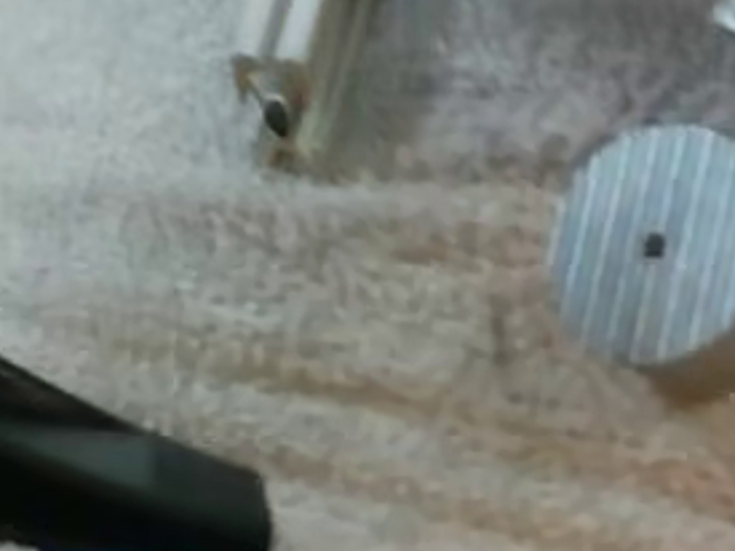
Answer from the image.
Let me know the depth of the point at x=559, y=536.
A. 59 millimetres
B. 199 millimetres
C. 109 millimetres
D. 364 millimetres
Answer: D
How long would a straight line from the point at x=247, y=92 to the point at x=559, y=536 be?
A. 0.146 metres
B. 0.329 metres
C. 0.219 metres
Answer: A
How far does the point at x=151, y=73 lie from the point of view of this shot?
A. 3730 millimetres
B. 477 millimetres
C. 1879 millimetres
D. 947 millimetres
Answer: B
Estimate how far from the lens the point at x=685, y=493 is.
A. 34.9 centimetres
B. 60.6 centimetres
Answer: A
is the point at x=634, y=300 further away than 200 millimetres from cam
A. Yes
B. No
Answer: A
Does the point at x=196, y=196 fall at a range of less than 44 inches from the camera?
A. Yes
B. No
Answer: A
